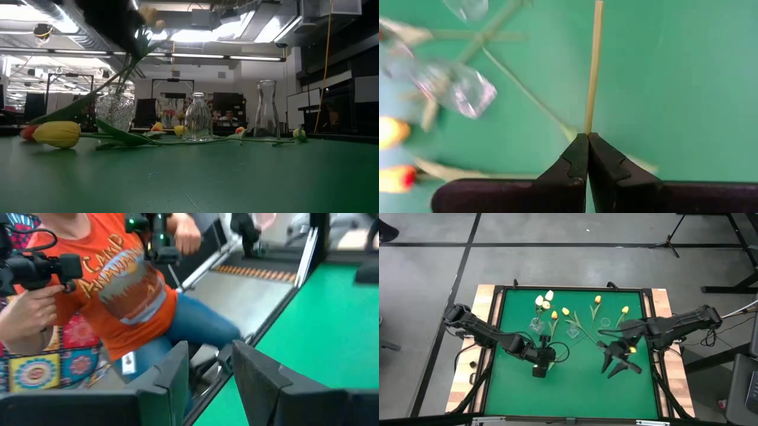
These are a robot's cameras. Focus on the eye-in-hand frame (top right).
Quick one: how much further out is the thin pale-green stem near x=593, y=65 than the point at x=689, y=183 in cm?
20.7
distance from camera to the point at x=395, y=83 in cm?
31.1
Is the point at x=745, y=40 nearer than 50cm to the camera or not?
yes
